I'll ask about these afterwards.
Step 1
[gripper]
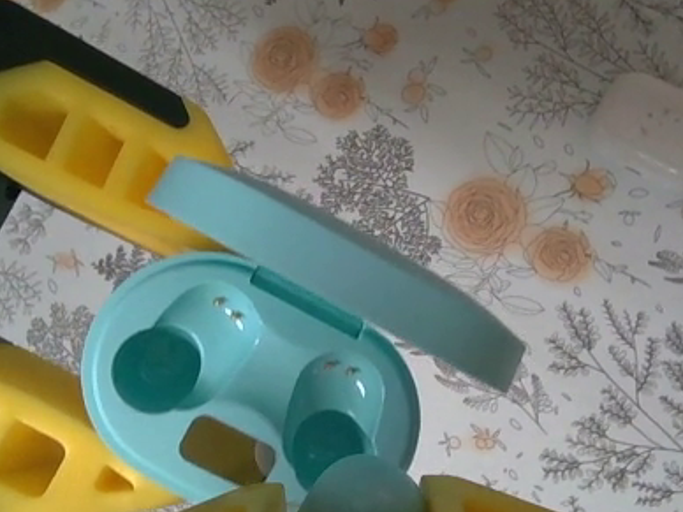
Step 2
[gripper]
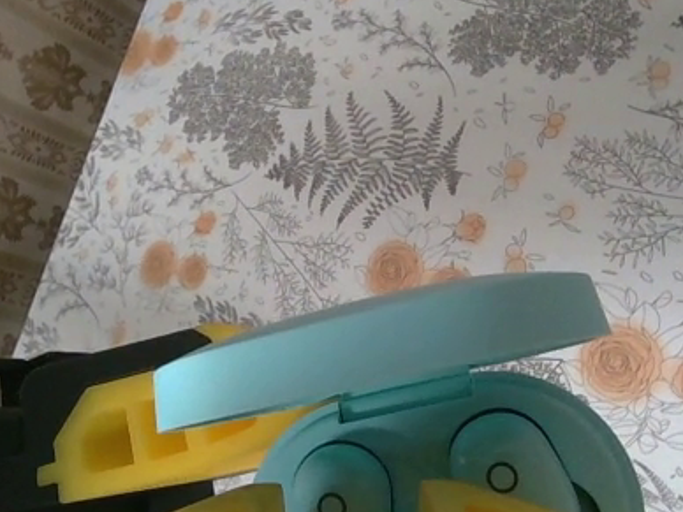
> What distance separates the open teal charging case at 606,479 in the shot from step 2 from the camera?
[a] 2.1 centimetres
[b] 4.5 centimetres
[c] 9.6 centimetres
[c] 9.6 centimetres
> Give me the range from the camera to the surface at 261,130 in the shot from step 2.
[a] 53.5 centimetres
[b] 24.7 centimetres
[a] 53.5 centimetres
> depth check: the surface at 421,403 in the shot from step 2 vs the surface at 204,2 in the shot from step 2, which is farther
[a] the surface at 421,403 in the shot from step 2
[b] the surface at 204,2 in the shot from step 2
[b] the surface at 204,2 in the shot from step 2
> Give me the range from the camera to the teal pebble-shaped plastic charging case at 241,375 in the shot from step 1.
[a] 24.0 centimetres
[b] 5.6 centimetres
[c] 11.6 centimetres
[c] 11.6 centimetres
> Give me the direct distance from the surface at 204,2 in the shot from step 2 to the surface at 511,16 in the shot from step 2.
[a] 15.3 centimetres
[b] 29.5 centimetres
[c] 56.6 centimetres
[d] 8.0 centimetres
[b] 29.5 centimetres
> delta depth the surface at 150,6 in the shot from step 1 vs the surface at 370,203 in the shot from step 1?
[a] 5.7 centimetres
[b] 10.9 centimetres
[a] 5.7 centimetres
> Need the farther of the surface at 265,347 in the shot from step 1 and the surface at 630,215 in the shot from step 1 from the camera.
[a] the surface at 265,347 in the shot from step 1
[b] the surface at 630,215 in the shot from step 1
[b] the surface at 630,215 in the shot from step 1
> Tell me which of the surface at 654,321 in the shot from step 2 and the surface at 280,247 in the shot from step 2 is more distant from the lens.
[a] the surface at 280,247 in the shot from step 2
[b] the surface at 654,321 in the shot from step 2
[a] the surface at 280,247 in the shot from step 2
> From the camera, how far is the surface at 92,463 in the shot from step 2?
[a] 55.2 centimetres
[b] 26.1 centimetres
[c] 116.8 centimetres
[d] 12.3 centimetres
[d] 12.3 centimetres
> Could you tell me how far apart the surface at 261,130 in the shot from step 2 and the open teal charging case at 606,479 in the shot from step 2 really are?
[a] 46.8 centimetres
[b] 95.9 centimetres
[a] 46.8 centimetres
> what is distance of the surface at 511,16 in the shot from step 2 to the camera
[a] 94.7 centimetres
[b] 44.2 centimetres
[b] 44.2 centimetres
